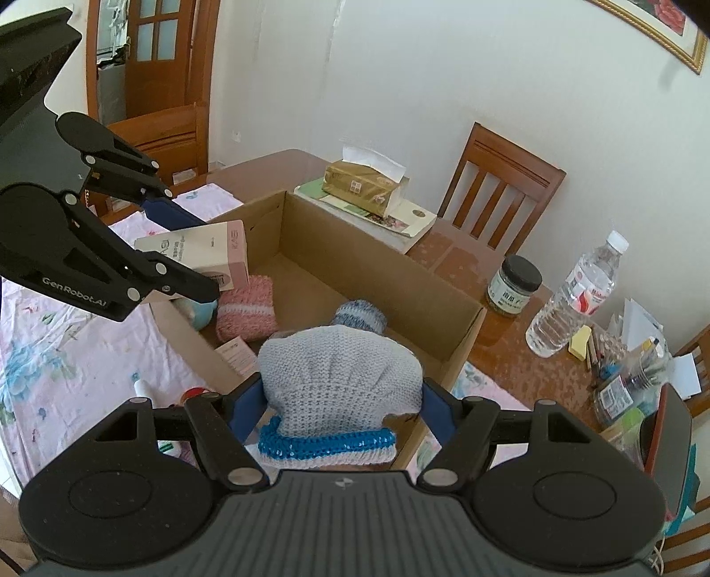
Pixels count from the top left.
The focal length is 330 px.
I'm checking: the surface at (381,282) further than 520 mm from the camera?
no
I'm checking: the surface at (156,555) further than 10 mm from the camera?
yes
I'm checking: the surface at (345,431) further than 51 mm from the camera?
yes
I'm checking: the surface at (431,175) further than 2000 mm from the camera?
no
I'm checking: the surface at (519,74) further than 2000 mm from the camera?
no
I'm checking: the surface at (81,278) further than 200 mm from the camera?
no
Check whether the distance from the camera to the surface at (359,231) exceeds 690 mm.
no
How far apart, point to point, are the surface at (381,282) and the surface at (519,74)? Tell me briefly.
Close to 1070 mm.
